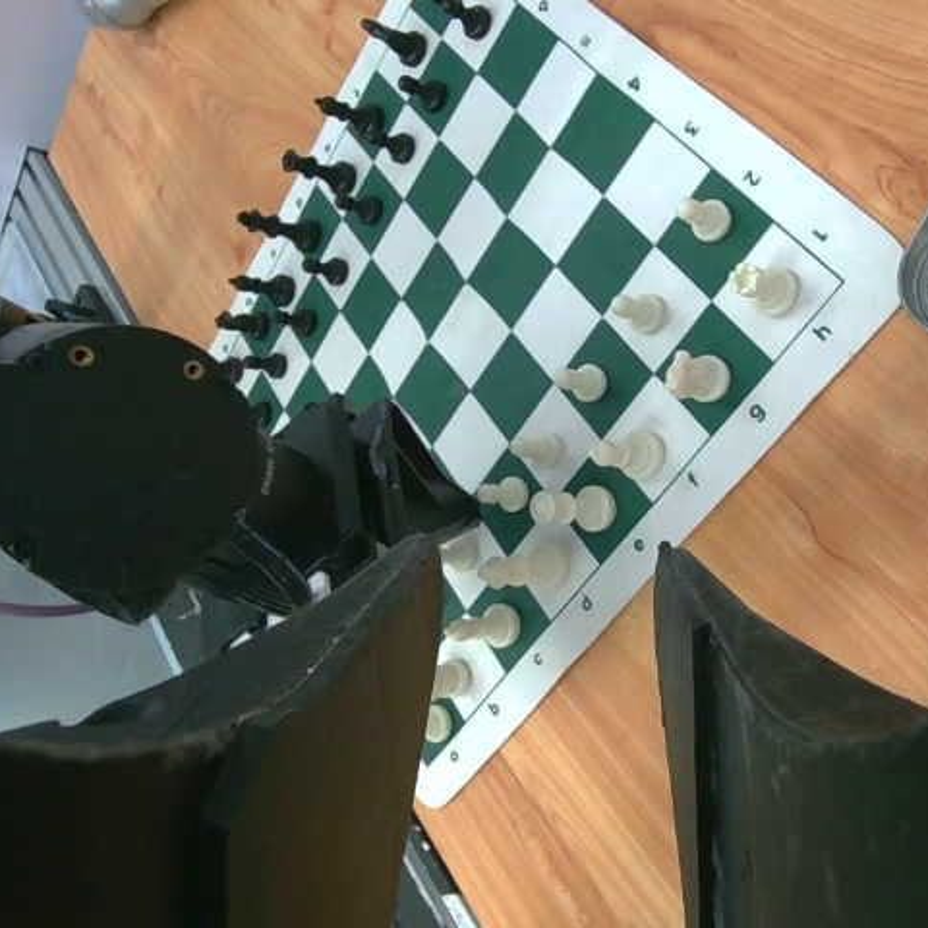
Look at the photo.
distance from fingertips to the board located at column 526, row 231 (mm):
264
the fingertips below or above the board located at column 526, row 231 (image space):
below
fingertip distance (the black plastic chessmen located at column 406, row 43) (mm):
370
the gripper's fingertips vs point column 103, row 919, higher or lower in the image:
higher
